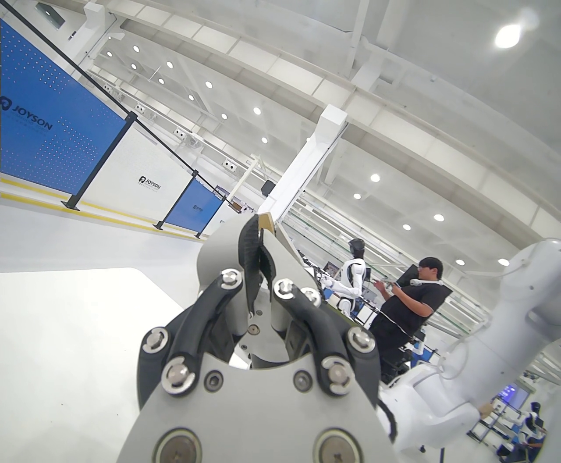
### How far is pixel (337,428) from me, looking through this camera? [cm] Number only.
5.8

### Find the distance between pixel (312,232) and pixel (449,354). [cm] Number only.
786.6

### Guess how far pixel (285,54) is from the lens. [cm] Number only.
566.0

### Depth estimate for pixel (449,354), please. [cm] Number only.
39.9

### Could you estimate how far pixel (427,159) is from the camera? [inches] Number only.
187.7

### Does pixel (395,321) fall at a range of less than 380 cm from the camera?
Yep.

